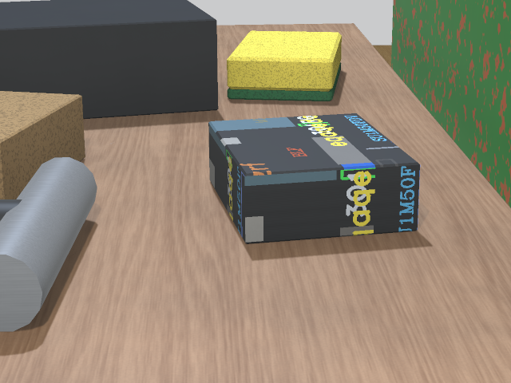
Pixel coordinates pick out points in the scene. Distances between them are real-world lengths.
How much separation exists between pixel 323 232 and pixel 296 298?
0.197 feet

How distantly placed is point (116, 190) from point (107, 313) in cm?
13.6

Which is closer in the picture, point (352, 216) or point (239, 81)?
point (352, 216)

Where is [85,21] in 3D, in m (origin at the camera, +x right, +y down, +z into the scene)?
(-0.095, -0.096, 0.614)

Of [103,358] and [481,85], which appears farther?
[481,85]

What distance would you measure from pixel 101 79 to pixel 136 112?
0.092 feet

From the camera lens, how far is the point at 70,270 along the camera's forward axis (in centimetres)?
39.8

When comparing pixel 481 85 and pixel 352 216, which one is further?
pixel 481 85

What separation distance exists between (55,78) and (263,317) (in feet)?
0.954

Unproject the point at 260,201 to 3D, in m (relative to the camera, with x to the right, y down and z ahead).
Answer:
(0.002, 0.004, 0.419)

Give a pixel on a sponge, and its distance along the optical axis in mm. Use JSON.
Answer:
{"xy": [285, 66], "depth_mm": 650}

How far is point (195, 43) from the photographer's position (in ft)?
2.031

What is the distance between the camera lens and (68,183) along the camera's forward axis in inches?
16.46

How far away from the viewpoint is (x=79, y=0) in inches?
27.33

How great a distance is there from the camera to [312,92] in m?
0.653

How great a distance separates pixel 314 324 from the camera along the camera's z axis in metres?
0.353

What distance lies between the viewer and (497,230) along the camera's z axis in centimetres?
43.7

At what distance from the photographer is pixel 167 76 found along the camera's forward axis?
62.1 centimetres
